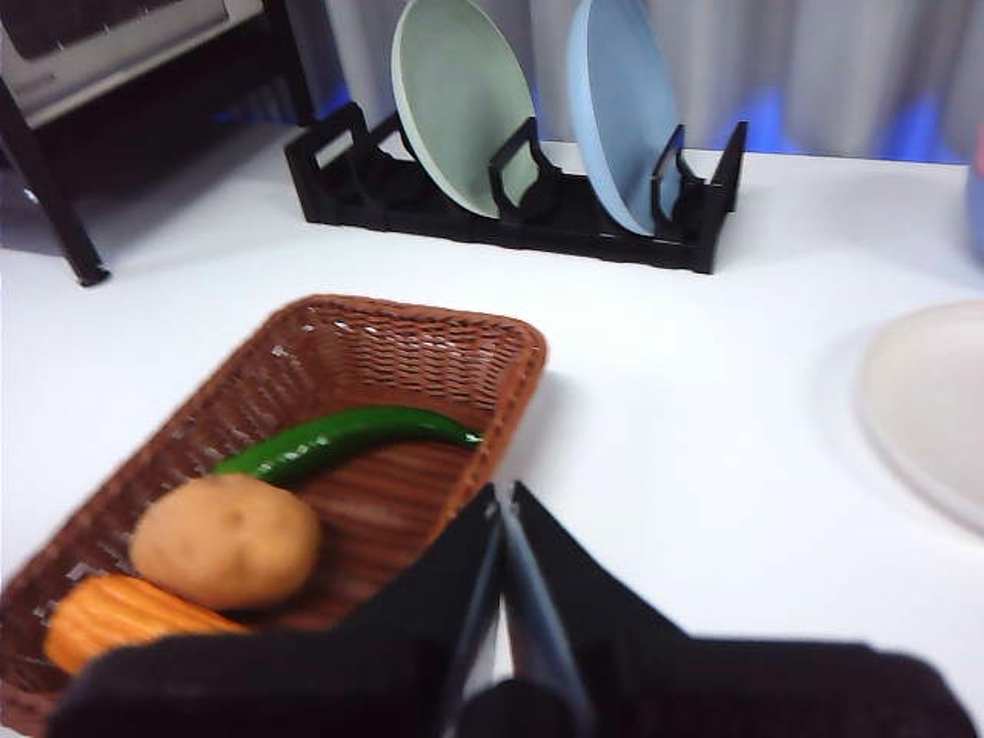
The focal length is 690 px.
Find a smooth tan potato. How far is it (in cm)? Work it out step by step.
Position in the image: (225, 538)
Edge pixels: (148, 509), (309, 574)
Size in the image = √((309 − 148)² + (574 − 509)²) = 174 px
True size ≈ 8.5 cm
Distance = focal length × true size ÷ size in the image = 690 × 8.5 ÷ 174 = 33.7 cm
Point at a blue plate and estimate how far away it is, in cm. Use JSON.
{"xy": [623, 108], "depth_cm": 60.1}
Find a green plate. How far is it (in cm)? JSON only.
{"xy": [463, 100], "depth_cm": 64.3}
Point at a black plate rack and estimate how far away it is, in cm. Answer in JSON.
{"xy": [523, 232], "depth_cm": 62.7}
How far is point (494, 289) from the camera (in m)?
0.592
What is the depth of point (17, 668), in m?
0.307
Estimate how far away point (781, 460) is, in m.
0.420
